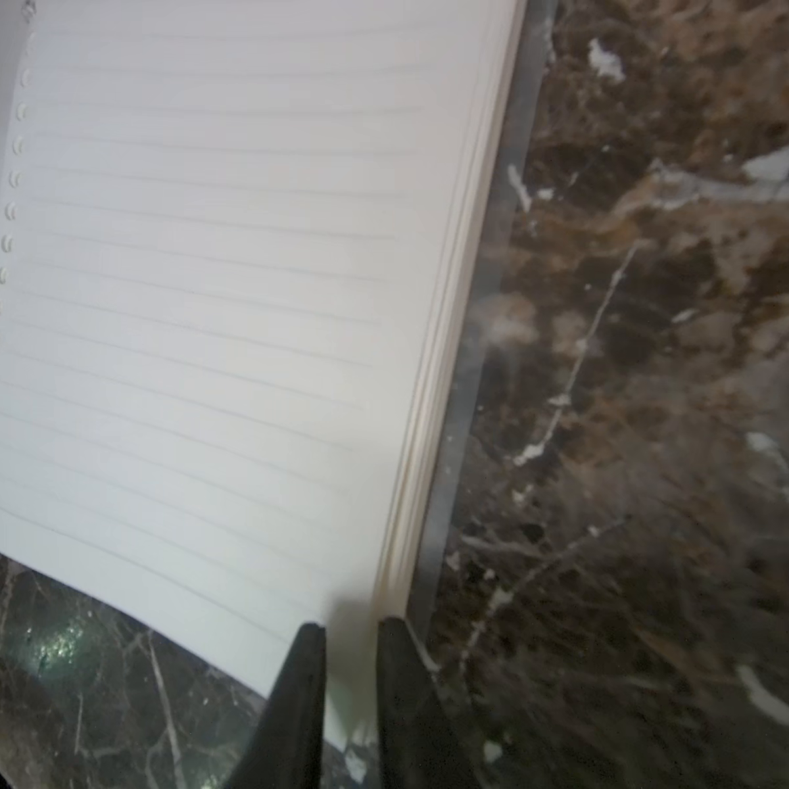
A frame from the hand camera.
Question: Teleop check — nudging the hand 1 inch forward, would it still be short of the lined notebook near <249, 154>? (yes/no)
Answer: Yes

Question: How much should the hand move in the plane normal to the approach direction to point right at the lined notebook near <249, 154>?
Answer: Left: 3 centimeters / up: 9 centimeters

